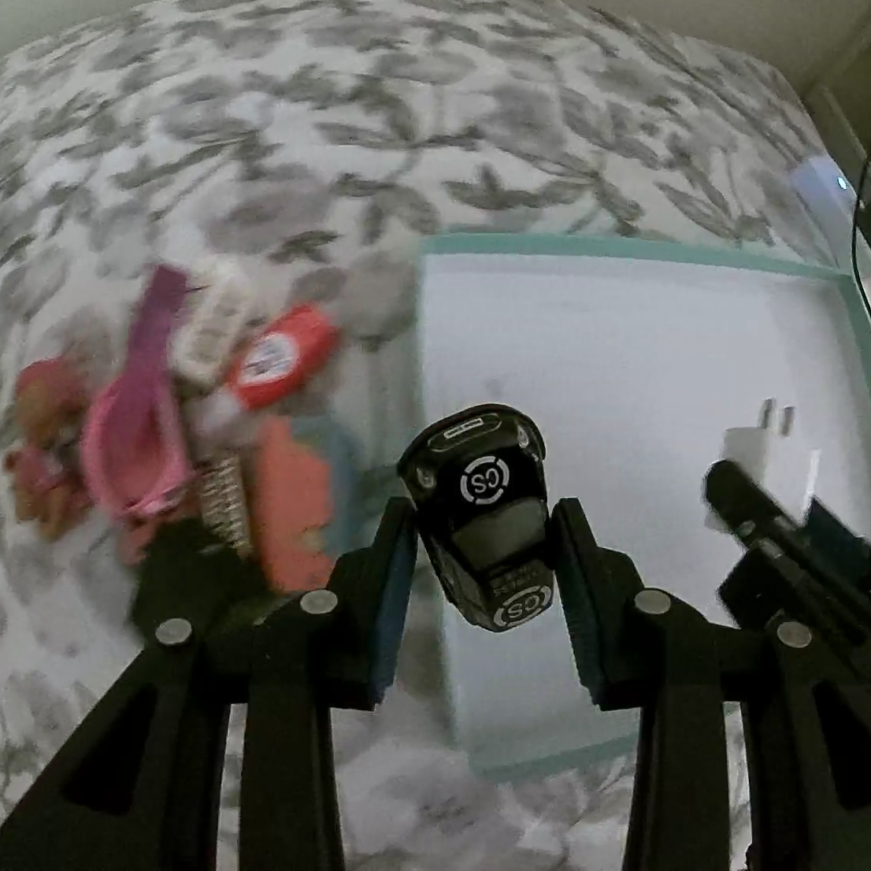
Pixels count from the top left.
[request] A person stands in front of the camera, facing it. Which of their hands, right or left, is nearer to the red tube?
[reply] right
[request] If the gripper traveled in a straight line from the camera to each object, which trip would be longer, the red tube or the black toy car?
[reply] the red tube
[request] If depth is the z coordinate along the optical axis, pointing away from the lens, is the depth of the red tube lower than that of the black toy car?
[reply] no
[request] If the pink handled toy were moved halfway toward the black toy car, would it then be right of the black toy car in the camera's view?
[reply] no
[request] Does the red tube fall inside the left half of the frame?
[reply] yes
